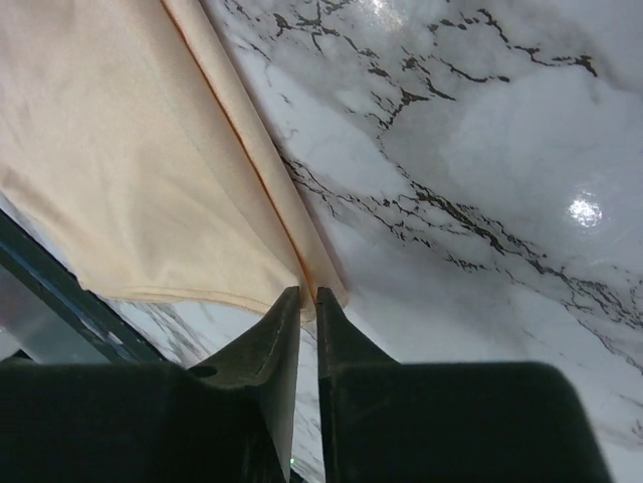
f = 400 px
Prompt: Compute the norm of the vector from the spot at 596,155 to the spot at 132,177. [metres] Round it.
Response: Approx. 0.19 metres

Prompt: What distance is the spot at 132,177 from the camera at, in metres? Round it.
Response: Approx. 0.19 metres

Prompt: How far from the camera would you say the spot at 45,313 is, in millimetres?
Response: Approx. 473 millimetres

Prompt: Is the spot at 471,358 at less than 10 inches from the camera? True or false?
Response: True

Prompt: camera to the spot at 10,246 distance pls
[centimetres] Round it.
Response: Approx. 38 centimetres

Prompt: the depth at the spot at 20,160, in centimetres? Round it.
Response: Approx. 24 centimetres

